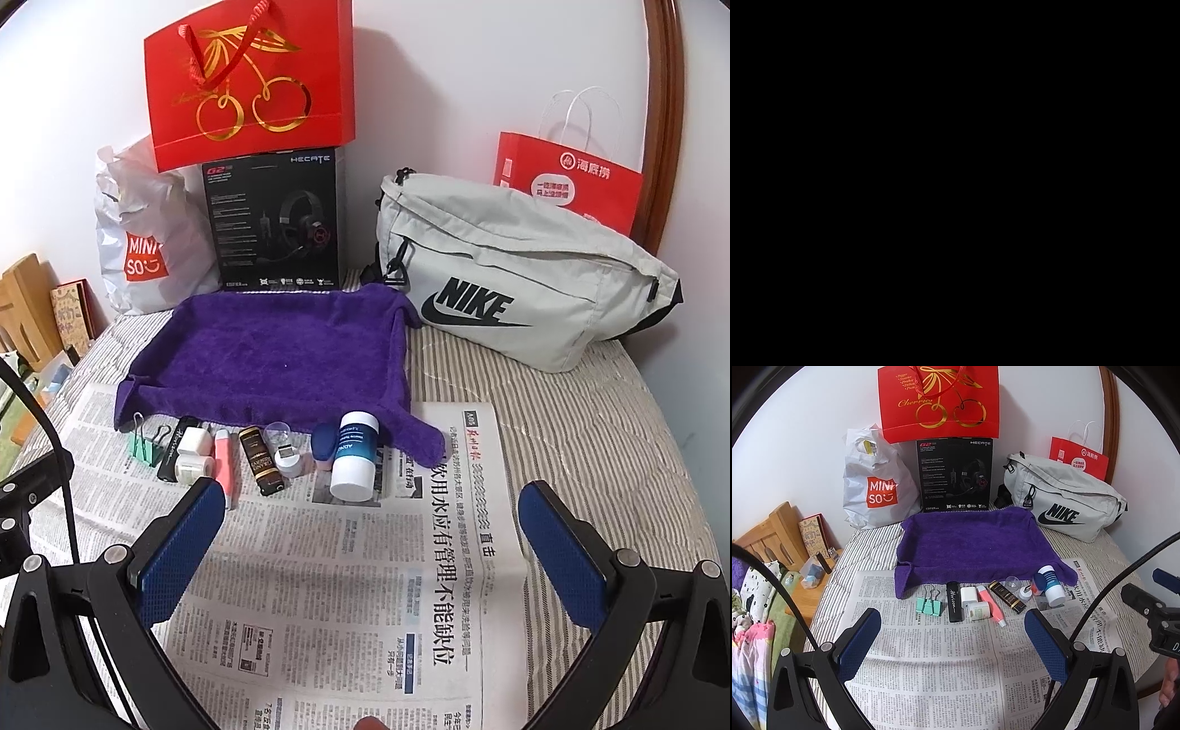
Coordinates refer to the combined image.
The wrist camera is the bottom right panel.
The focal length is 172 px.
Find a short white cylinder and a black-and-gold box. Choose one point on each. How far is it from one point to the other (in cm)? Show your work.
Short white cylinder: pixel (978, 610), depth ~ 25.6 cm
Black-and-gold box: pixel (1008, 596), depth ~ 29.0 cm
Offset in the image plane ~ 5.9 cm
Depth offset = 29.0 - 25.6 = 3.4 cm
Total distance = sqrt(offset in the image plane**2 + depth offset**2) = sqrt(5.9**2 + 3.4**2) = 6.8 cm
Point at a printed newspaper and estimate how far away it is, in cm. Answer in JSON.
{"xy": [927, 659], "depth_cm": 22.0}
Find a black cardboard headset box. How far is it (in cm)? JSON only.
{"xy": [956, 475], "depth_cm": 44.9}
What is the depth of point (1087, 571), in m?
0.32
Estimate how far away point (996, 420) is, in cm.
31.9
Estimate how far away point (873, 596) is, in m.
0.31
